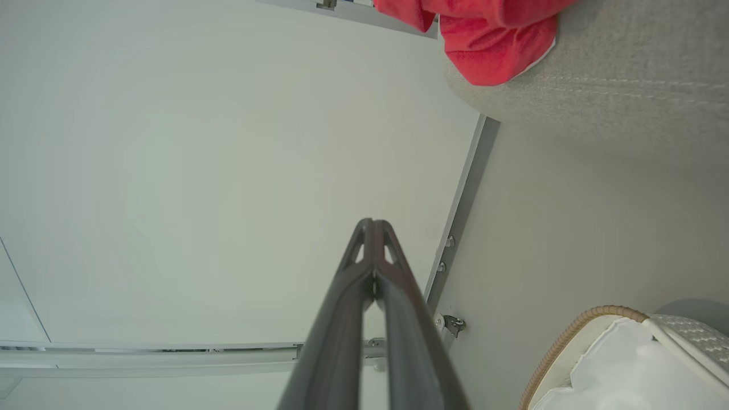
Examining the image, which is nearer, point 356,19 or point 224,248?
point 356,19

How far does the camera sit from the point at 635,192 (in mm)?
439

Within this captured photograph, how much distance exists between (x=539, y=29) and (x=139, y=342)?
1.261 metres

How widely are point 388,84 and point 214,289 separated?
77.7 centimetres

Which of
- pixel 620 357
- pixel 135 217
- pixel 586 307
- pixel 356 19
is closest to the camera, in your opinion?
pixel 620 357

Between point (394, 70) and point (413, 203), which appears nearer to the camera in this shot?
point (394, 70)

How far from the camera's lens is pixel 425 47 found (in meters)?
0.648

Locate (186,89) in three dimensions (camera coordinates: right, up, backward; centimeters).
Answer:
(-40.4, 30.8, -61.4)

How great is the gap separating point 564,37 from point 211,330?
1107 millimetres

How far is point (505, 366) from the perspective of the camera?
2.261 ft

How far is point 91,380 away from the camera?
0.838 metres

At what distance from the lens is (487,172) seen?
2.745ft

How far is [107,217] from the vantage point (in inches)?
27.88

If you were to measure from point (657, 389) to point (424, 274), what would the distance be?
2.183ft

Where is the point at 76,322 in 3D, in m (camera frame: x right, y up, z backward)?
(-0.924, -0.312, -0.838)

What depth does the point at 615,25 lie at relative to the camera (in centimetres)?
14.6

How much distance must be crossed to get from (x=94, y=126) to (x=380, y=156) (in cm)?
68.0

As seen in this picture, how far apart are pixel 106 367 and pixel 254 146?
3.021 feet

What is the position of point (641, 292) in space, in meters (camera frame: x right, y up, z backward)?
(0.435, -0.106, -0.418)

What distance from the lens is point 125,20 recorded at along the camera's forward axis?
1.765 feet

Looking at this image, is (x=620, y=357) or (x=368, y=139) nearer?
(x=620, y=357)

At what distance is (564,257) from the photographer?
0.559 m

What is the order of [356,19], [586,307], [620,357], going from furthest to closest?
[356,19] > [586,307] > [620,357]
